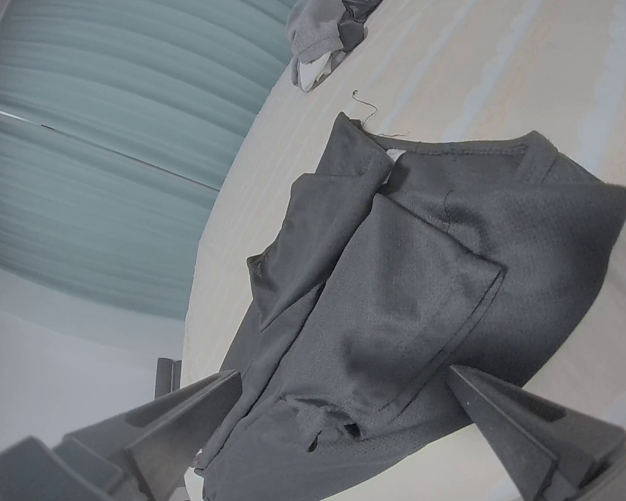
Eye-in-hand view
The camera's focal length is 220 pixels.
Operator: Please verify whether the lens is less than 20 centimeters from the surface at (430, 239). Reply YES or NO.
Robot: YES
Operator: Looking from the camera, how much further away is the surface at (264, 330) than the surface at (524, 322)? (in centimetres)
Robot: It's 15.7 centimeters deeper.
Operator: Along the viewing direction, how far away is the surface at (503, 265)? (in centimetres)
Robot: It's roughly 6.8 centimeters from the lens.
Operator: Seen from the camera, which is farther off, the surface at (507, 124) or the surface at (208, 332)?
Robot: The surface at (208, 332) sits farther back.
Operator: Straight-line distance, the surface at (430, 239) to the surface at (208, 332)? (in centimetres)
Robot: ~54.3 centimeters
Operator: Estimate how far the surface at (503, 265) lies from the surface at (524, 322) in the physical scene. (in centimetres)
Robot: roughly 2.3 centimeters
